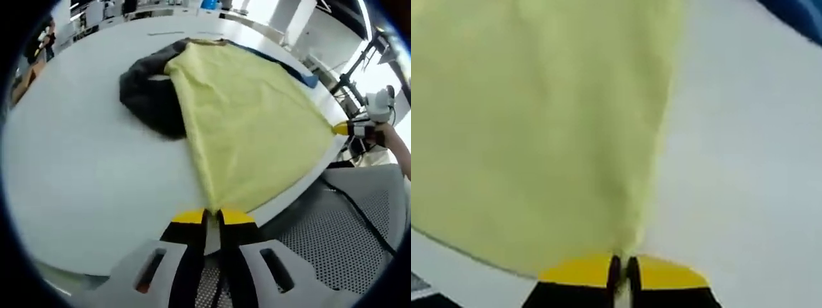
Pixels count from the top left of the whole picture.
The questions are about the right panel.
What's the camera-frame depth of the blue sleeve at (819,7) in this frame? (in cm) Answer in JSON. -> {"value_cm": 17.7}
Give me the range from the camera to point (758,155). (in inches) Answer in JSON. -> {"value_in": 5.4}
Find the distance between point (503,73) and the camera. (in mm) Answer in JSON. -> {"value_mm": 175}
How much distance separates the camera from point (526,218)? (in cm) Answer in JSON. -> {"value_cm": 14.3}
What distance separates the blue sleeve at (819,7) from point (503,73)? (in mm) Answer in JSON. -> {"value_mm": 241}
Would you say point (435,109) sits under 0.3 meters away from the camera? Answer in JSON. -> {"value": true}
